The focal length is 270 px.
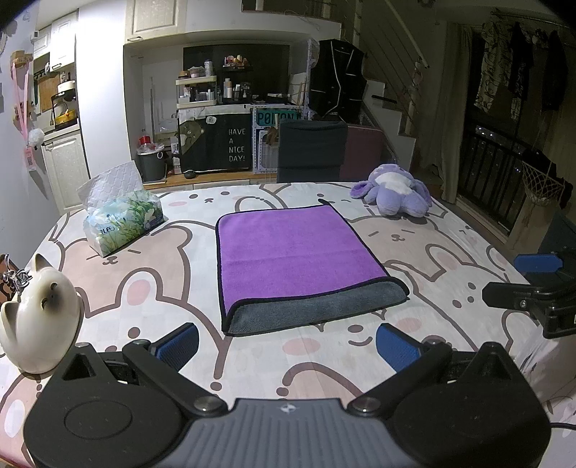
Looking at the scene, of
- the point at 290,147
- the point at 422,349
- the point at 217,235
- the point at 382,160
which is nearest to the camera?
the point at 422,349

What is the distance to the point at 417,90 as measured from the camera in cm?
193.3

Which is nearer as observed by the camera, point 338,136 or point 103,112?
point 338,136

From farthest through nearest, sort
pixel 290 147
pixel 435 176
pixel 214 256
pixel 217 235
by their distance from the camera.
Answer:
pixel 435 176 → pixel 290 147 → pixel 217 235 → pixel 214 256

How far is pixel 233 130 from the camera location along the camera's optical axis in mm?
1989

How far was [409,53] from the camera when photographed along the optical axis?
1.710 m

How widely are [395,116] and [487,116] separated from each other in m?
1.213

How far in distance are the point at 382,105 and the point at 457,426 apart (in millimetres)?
2556

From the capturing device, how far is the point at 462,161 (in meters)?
2.539

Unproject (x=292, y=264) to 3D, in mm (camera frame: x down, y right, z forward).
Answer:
(3, 9, 475)

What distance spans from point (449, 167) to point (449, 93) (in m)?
0.921

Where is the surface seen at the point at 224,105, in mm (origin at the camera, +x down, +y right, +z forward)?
(-1258, -499, 1844)

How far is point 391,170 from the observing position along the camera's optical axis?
0.701 metres

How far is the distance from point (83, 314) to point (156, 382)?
41.2 centimetres

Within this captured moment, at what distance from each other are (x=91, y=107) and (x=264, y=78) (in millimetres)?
1536

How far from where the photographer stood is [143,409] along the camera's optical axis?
2.04 inches

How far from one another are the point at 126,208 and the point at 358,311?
48.3cm

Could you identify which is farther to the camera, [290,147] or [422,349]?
[290,147]

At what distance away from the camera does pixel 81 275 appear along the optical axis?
41.6 cm

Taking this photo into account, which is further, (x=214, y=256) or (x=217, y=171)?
(x=217, y=171)

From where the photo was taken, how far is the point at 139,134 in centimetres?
191.5

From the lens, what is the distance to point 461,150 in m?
2.494

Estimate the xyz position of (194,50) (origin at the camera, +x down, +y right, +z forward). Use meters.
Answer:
(-1.867, -0.814, 1.705)
